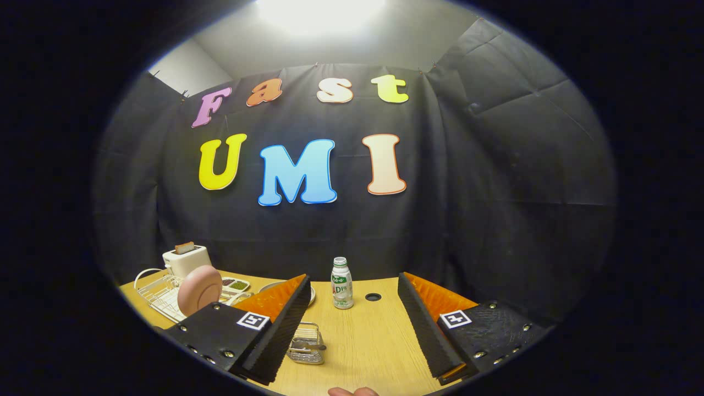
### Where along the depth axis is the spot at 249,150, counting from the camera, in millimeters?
approx. 701 millimeters

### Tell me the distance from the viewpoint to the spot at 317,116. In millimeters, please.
approx. 732 millimeters

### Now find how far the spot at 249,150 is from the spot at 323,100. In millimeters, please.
approx. 452 millimeters

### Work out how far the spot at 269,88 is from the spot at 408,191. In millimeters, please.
approx. 988 millimeters

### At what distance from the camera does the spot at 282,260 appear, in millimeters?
approx. 701 millimeters

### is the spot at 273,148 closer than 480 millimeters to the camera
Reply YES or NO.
NO

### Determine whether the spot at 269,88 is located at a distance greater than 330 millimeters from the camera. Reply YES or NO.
YES

